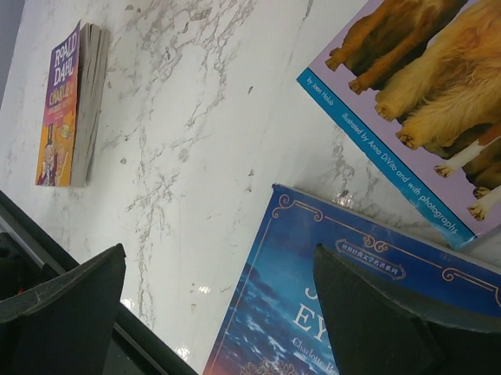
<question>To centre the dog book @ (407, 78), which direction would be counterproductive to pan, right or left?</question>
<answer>left</answer>
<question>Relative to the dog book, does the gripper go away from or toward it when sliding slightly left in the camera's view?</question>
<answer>away from</answer>
